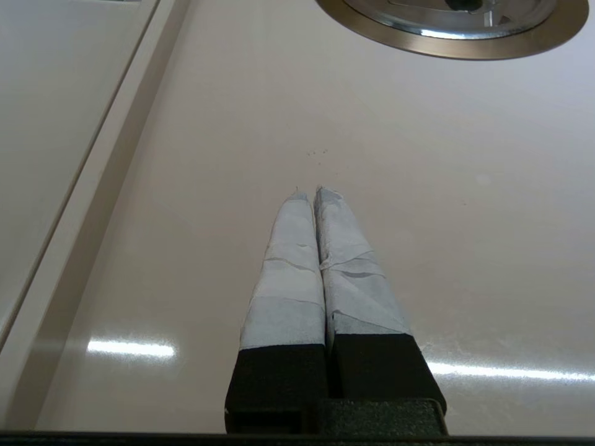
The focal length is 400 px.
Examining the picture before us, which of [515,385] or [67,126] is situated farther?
[67,126]

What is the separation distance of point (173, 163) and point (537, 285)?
264 millimetres

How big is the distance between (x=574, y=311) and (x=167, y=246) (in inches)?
10.03

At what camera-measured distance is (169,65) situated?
38.6 cm

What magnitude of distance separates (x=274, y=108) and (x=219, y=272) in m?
0.17

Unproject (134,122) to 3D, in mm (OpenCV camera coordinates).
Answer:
(-131, -80, 315)

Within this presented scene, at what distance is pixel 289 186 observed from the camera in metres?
0.29

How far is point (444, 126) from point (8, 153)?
35.4 centimetres

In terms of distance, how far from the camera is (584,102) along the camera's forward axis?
366 millimetres

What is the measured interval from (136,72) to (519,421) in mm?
364

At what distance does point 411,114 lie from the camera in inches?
13.73

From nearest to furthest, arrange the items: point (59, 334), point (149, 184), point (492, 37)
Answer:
point (59, 334) < point (149, 184) < point (492, 37)

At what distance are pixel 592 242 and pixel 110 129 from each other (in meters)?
0.35

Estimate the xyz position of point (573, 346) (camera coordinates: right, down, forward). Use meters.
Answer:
(0.156, 0.070, 0.233)

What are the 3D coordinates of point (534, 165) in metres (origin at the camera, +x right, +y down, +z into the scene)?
(0.182, -0.044, 0.318)

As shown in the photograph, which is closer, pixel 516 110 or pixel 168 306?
pixel 168 306

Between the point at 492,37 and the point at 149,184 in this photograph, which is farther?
the point at 492,37

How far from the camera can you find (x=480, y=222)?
0.28 m

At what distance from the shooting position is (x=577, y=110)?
0.36 metres

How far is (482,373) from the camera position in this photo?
222 mm

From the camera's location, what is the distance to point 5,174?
29.2cm

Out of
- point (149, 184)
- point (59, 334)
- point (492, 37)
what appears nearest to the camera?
point (59, 334)

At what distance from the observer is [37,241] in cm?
23.1
